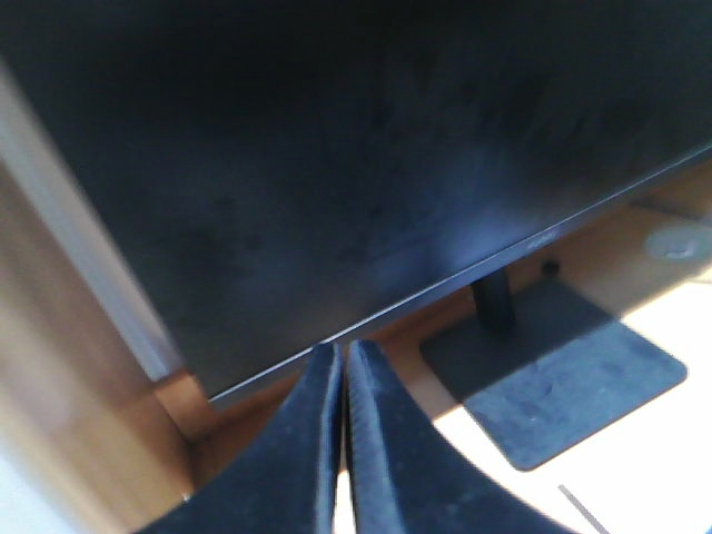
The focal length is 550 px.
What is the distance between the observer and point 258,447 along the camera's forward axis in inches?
3.03

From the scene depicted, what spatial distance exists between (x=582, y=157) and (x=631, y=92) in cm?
5.6

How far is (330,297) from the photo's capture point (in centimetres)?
39.0

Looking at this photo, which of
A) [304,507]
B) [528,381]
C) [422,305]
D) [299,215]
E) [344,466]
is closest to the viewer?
[304,507]

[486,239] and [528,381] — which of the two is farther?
[528,381]

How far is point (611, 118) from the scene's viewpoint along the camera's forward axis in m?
0.406

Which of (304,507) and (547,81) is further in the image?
(547,81)

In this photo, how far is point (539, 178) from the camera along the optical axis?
407 mm

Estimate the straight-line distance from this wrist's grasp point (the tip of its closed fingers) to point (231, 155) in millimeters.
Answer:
235

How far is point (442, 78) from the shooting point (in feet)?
1.159

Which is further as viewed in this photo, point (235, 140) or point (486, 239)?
point (486, 239)

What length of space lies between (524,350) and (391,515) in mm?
497

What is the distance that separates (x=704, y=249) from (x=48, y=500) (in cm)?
60.7

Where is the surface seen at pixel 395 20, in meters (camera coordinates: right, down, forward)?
(0.032, -0.134, 0.329)

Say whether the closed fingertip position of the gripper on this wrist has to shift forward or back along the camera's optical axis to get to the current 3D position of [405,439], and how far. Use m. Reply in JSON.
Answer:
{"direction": "back", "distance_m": 0.041}

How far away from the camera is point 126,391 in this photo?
1.475 feet

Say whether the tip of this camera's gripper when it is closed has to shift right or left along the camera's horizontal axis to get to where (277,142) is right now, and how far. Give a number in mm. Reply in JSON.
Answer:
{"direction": "left", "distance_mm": 39}

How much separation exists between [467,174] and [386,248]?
0.077 m

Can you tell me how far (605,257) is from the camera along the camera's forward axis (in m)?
0.607

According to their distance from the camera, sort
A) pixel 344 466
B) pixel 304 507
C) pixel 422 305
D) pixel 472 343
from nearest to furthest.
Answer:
pixel 304 507 < pixel 344 466 < pixel 422 305 < pixel 472 343

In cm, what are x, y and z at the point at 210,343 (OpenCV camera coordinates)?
(-8.9, 6.6, 37.6)

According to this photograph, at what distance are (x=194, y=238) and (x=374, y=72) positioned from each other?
0.497 feet

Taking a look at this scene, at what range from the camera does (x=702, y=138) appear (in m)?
0.440

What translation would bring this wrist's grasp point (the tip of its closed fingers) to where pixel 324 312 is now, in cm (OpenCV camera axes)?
(-1.2, 1.7, 27.3)

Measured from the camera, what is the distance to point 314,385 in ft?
0.312

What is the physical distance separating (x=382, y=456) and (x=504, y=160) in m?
0.347

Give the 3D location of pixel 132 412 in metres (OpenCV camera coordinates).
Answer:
(-0.166, 0.133, 0.444)
